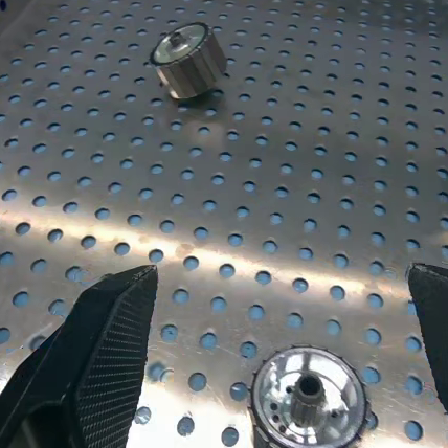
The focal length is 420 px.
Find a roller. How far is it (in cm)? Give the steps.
Position in the image: (309, 407)
Edges: (251, 413), (366, 413)
Size in the image = 366 − 251 = 115 px
Real size ≈ 3.7 cm
Distance = focal length × real size / size in the image = 420 × 3.7 / 115 = 13.5 cm
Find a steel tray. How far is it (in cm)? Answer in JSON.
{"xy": [345, 137], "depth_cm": 22.8}
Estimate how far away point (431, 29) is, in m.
0.290
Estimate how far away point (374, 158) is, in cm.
22.0
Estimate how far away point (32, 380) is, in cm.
6.0
